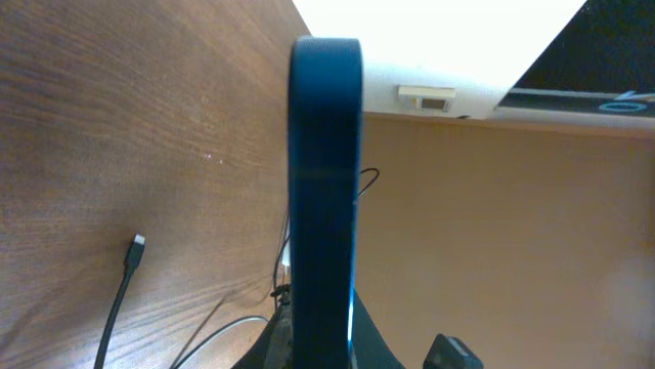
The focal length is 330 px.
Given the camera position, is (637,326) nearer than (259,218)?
No

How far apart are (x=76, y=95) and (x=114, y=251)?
4.31 inches

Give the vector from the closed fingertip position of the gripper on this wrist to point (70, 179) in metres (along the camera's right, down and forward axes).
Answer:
(-0.157, -0.037, 0.106)

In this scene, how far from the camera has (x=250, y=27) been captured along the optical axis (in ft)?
1.225

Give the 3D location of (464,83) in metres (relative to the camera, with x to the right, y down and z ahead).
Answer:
(0.279, -0.208, 0.679)

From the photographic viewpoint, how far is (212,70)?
319mm

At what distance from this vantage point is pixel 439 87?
2.335ft

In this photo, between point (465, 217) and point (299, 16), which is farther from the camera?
point (465, 217)

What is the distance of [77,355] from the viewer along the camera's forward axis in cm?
22.1

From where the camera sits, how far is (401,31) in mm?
510

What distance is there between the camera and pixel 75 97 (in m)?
0.198

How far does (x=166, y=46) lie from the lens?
0.855 feet

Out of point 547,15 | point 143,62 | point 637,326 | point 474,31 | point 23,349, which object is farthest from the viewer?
point 637,326

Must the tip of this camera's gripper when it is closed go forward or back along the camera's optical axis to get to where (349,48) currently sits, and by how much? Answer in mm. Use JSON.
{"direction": "back", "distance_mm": 46}

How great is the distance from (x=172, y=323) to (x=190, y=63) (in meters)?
0.240

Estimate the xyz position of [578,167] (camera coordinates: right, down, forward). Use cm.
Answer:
(65.0, -4.6, 85.4)

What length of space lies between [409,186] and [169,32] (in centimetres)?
76.3

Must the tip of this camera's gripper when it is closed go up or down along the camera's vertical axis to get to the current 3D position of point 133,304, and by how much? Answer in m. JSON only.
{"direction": "down", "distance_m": 0.062}

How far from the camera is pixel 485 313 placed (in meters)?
0.856

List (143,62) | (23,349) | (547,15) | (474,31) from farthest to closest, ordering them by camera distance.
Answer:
(474,31)
(547,15)
(143,62)
(23,349)

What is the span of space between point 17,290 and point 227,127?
0.223m

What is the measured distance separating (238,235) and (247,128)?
131mm

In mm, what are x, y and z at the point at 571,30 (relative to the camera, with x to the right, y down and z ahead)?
(385, -245, 520)

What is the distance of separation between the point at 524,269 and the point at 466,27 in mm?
657

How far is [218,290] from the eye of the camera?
0.384 m

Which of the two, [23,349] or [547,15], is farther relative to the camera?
[547,15]

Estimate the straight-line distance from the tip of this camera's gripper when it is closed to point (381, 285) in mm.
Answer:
861
